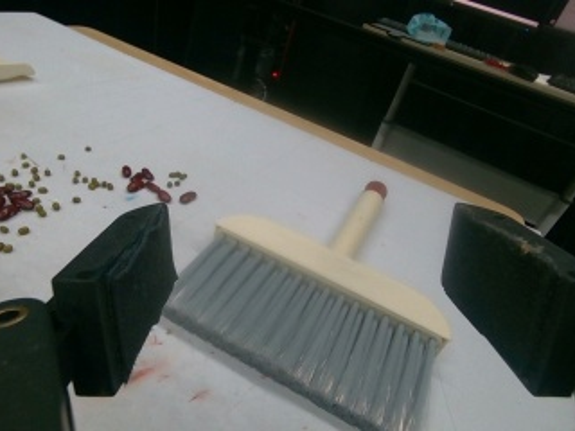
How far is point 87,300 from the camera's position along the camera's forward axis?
0.204ft

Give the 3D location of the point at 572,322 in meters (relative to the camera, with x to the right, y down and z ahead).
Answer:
(0.049, 0.018, 0.067)

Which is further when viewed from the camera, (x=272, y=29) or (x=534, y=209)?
(x=272, y=29)

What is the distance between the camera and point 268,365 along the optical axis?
20.1 centimetres

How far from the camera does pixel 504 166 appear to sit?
164.8 cm

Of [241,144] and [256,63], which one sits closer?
[241,144]

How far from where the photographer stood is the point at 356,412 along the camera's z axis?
0.192 meters

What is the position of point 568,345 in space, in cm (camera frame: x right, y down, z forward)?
(4.9, 2.3, 6.9)

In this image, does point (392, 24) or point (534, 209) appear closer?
point (392, 24)

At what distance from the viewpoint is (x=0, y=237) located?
227 millimetres

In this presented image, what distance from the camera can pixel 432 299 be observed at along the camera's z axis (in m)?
0.298

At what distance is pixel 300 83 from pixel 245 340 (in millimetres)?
1978

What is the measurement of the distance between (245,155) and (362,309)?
0.729ft

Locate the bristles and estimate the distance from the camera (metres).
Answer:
(311, 327), 0.224 metres

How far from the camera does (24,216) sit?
0.809 ft

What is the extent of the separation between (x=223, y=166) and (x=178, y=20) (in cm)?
136.9

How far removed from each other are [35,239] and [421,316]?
24.1 centimetres

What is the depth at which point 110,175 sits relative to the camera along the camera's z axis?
0.311 metres
